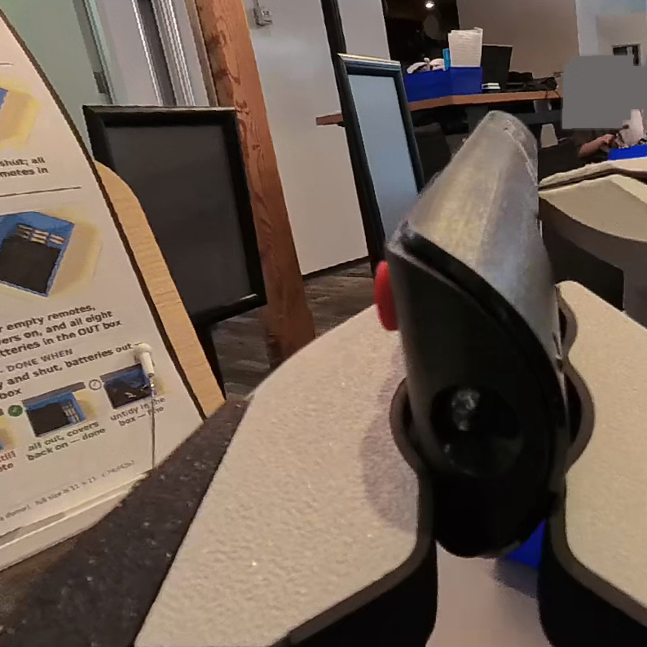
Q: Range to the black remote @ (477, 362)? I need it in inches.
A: 2.9 in
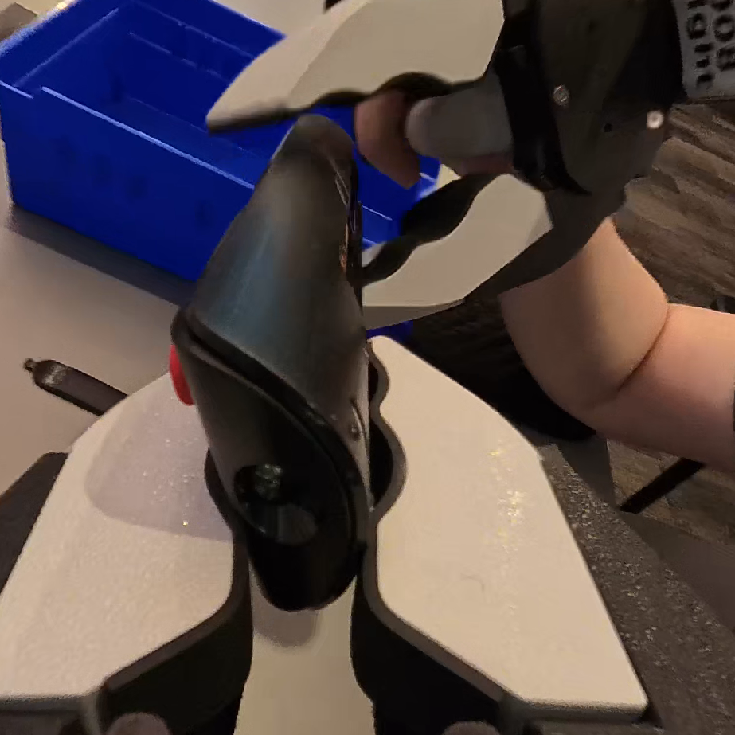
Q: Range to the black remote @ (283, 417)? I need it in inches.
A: 2.7 in
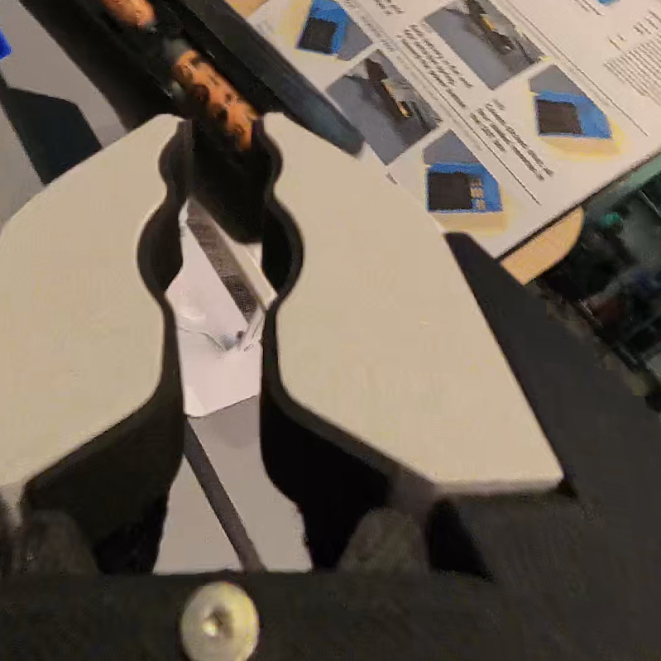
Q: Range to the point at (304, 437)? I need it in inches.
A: 3.0 in
